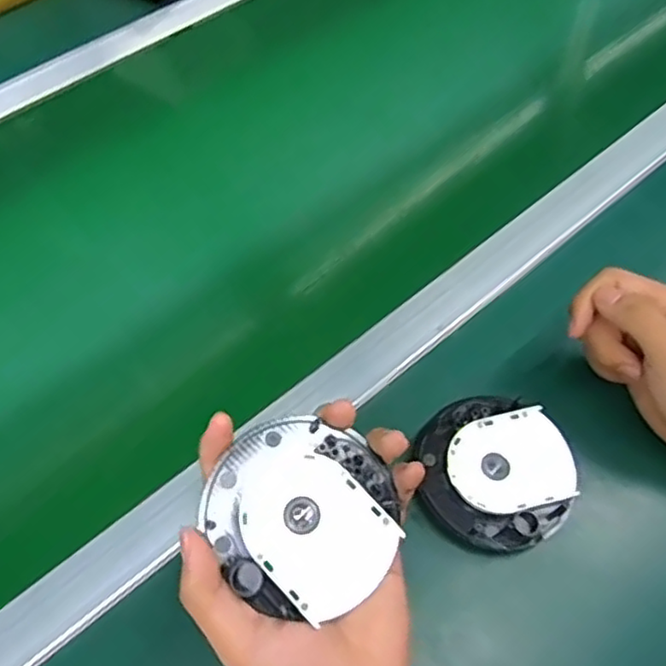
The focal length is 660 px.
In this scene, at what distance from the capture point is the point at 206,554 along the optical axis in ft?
1.01

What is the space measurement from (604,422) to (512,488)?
0.300 feet

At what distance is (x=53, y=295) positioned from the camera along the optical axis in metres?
0.98

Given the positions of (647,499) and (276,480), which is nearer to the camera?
(276,480)

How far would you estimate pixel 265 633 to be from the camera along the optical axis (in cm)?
30.1

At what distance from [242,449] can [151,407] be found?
785mm

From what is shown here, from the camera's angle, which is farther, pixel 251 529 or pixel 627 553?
pixel 627 553

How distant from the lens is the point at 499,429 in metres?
0.42

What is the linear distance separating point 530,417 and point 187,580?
236mm

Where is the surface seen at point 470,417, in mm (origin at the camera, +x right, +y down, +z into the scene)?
(89, 55, 425)

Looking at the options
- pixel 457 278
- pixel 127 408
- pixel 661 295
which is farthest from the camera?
pixel 127 408

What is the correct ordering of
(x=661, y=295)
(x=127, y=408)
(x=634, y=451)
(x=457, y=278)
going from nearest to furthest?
(x=661, y=295) → (x=634, y=451) → (x=457, y=278) → (x=127, y=408)

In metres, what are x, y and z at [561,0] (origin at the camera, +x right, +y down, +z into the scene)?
(0.452, -0.658, 1.310)

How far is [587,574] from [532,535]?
61 millimetres

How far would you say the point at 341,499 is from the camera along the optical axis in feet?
1.08

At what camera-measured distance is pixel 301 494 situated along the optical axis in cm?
32.7

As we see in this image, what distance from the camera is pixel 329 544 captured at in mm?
323

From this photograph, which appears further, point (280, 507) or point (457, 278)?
point (457, 278)

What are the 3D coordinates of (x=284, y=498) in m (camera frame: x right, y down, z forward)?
(-0.024, 0.081, 0.326)

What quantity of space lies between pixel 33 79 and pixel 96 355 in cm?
45.2

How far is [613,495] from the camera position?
436mm

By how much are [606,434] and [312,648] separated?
25.1 centimetres

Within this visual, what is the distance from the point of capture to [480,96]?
59.18 inches
